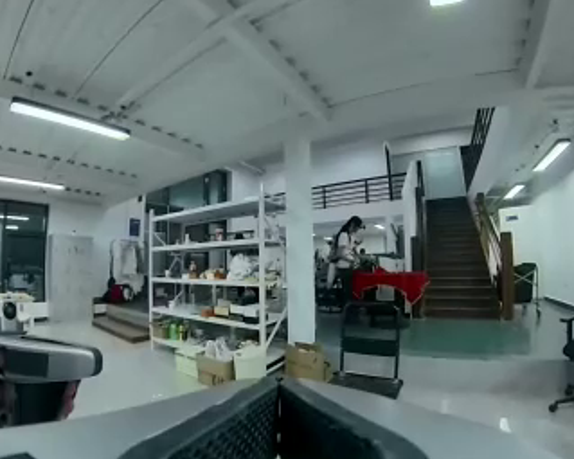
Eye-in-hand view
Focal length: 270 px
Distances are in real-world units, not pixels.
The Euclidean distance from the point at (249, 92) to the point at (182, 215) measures 5.5 feet.
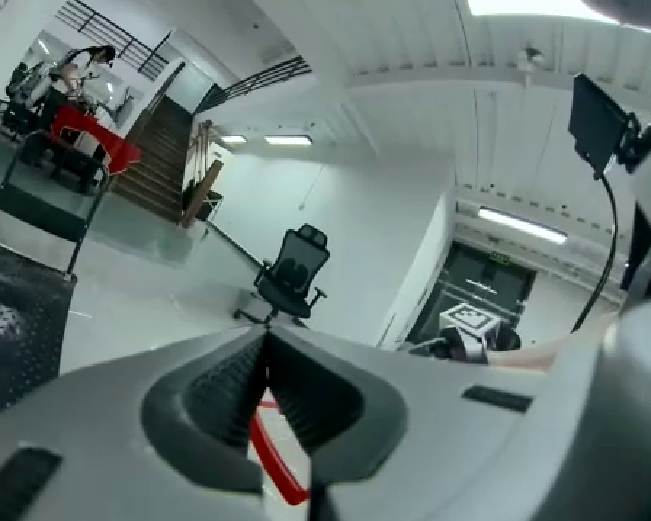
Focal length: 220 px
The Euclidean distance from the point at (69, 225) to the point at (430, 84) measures 8.9 feet.
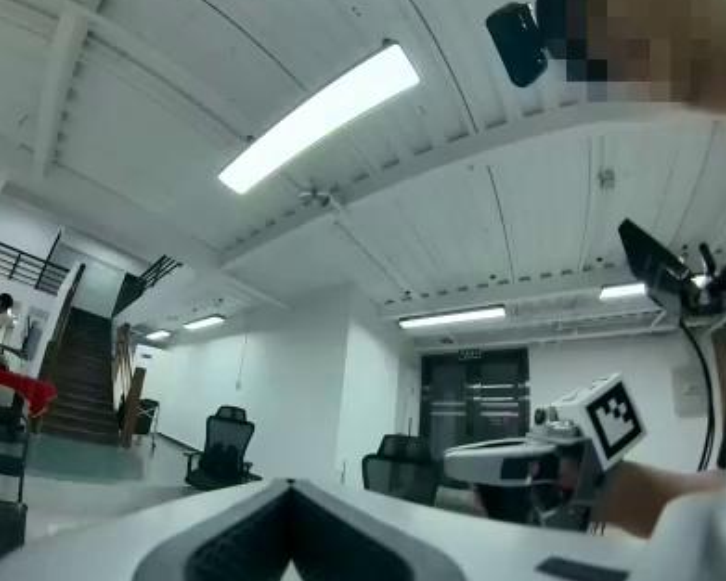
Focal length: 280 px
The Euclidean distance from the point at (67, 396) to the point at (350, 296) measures 15.5 feet.
